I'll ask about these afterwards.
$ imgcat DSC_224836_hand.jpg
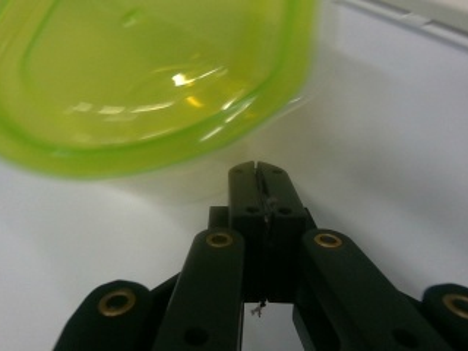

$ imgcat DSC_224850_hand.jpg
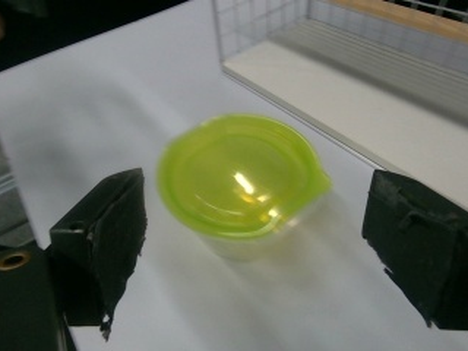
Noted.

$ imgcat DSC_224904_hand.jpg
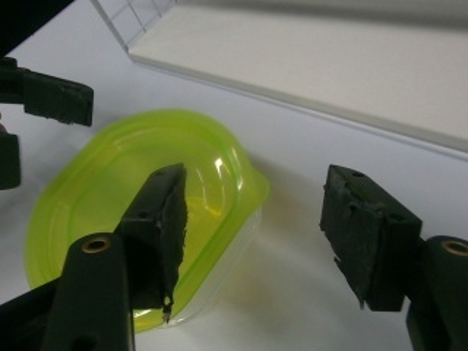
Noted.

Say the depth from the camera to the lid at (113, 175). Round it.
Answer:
16 centimetres
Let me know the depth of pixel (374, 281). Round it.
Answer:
8 centimetres
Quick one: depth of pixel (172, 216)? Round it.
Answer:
8 centimetres
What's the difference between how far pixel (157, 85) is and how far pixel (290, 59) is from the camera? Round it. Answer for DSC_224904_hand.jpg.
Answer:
5 centimetres
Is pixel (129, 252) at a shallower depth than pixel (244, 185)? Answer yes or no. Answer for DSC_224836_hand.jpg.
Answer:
no
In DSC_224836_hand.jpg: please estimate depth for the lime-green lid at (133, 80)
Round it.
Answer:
16 centimetres
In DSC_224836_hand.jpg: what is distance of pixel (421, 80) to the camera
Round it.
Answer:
14 centimetres
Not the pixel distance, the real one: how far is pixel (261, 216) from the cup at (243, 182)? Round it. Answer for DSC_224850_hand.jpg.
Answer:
3 centimetres
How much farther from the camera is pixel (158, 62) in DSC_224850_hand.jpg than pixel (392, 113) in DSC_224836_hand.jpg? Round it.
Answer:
29 centimetres
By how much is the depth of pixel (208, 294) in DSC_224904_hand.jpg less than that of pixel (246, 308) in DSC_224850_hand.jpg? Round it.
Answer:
4 centimetres
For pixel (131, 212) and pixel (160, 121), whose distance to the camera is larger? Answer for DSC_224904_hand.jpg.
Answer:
pixel (160, 121)
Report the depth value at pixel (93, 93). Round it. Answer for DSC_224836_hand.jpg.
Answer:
16 centimetres
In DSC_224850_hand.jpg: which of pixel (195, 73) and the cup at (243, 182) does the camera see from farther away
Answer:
pixel (195, 73)
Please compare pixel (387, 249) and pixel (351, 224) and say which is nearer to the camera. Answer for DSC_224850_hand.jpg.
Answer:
pixel (387, 249)
